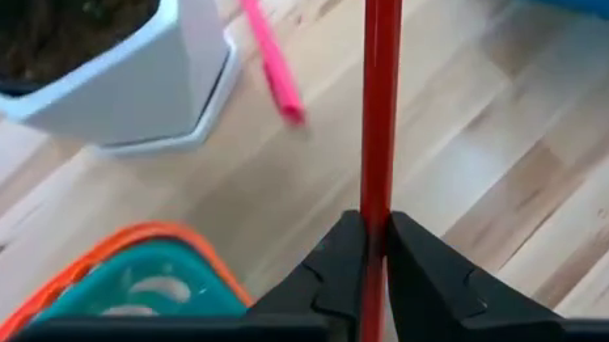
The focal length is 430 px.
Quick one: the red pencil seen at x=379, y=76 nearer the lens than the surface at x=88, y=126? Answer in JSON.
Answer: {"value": true}
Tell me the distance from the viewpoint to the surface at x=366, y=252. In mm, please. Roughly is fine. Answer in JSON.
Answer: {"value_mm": 85}
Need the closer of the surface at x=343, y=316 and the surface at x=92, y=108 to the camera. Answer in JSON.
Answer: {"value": "surface at x=343, y=316"}
